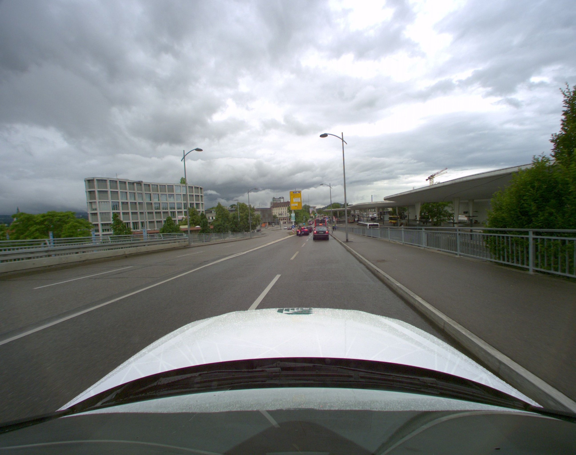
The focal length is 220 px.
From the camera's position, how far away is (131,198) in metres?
79.2

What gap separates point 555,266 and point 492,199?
2.33 m

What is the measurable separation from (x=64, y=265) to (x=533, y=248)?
1621 cm

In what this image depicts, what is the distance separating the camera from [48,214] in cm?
4419

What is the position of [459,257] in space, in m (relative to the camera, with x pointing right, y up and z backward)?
(5.59, -1.02, -7.18)

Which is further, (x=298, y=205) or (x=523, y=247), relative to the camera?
(x=298, y=205)

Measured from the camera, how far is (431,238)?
9152 millimetres

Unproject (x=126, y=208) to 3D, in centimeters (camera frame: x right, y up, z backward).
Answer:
(-5947, 627, -7758)

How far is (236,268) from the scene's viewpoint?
7817 millimetres

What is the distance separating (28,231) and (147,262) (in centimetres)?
5456

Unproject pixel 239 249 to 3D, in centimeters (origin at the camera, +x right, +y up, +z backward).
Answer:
(-364, -157, -1503)

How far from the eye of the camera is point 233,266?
8.05 metres

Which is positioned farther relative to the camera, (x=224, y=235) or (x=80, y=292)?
(x=224, y=235)

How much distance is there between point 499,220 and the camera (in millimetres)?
5797

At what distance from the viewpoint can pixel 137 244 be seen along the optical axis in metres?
13.5

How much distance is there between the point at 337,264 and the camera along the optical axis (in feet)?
27.4

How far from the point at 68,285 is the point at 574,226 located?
39.1 ft

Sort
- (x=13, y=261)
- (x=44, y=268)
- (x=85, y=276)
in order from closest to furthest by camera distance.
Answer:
(x=85, y=276)
(x=44, y=268)
(x=13, y=261)

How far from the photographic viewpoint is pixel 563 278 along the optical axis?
4.28m

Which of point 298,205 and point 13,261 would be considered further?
point 298,205

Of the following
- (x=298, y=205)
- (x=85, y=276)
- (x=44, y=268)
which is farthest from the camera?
(x=298, y=205)

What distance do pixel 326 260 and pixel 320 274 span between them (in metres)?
2.60

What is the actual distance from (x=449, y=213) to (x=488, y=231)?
45.4 metres
